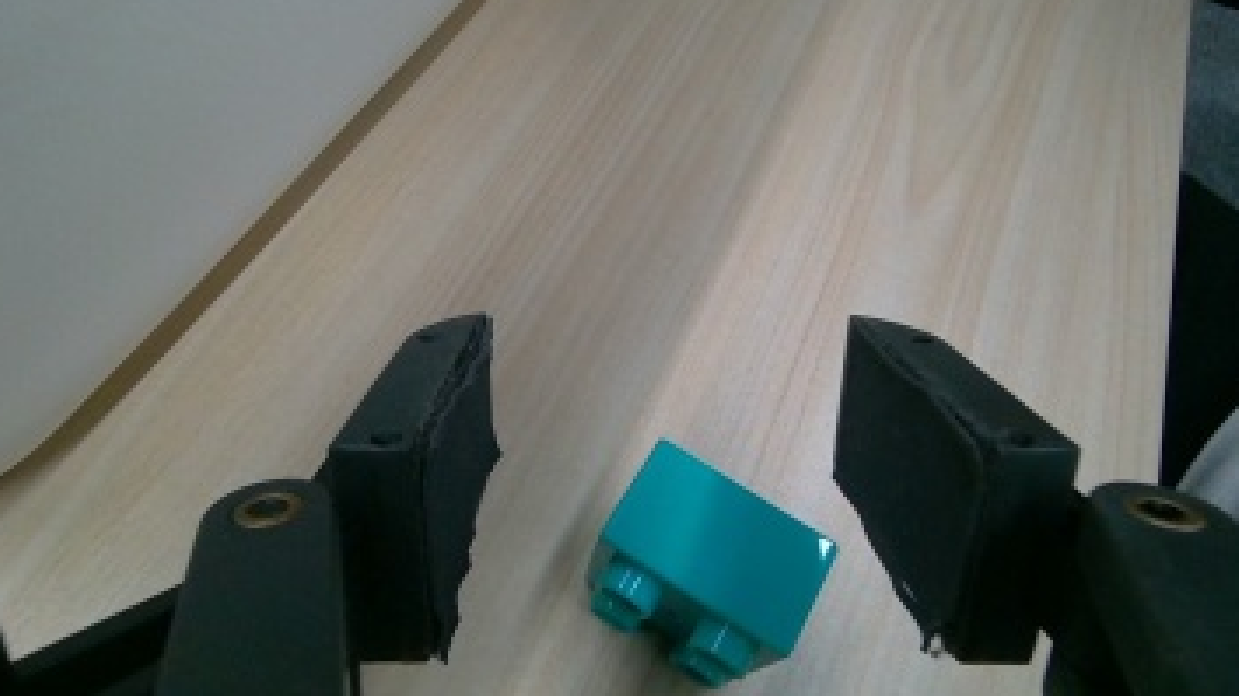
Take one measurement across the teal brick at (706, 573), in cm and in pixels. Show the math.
Real size: about 3.1 cm
Endpoints: (610, 515), (798, 629)
Size in pixels = sqrt((798 - 610)^2 + (629 - 515)^2) = 220 px
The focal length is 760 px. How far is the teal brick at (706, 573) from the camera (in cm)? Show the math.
Distance = focal length * real size / size in pixels = 760 * 3.1 / 220 = 10.7 cm
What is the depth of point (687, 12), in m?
0.220
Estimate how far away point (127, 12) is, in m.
0.106
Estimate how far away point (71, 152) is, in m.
0.109
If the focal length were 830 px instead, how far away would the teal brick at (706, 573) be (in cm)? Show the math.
Distance = focal length * real size / size in pixels = 830 * 3.1 / 220 = 11.7 cm
